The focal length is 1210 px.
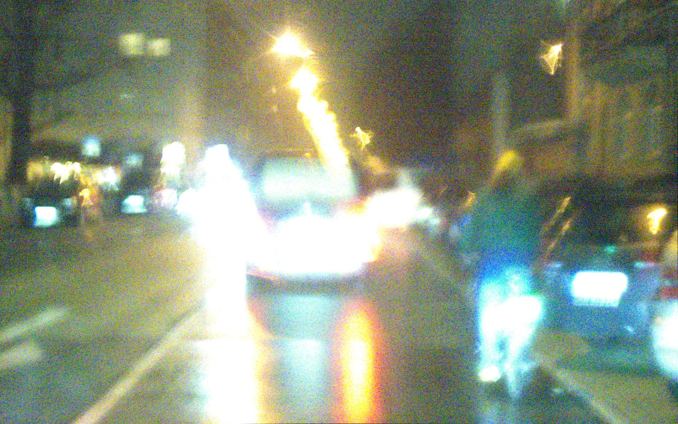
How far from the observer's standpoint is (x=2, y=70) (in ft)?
206

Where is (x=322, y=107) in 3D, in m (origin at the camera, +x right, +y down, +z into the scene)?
(-0.73, -5.07, 61.86)

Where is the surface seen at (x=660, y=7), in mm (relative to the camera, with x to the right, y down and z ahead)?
(7961, -4905, 29795)

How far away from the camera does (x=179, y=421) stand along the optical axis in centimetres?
768

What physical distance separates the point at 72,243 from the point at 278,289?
19.3 m

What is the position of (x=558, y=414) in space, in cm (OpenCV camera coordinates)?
(154, 143, 842)

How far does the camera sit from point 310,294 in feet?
56.0

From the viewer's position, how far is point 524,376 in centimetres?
875

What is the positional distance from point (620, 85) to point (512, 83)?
113ft

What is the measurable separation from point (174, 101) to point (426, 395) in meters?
69.4

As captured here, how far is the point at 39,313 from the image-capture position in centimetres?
1360

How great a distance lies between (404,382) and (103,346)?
10.4ft

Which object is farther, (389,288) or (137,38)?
(137,38)

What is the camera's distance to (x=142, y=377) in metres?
9.55

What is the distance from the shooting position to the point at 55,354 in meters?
10.5

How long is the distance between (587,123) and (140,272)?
27.7 meters

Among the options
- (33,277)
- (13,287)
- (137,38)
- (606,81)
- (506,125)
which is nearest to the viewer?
(13,287)

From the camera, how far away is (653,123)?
32499 millimetres

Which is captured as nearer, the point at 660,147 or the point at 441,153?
the point at 660,147

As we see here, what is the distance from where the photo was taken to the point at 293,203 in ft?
56.1

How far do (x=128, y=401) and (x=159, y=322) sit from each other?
168 inches

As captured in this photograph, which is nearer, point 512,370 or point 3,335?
point 512,370

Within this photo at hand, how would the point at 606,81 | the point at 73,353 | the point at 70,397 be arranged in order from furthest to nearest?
the point at 606,81 → the point at 73,353 → the point at 70,397
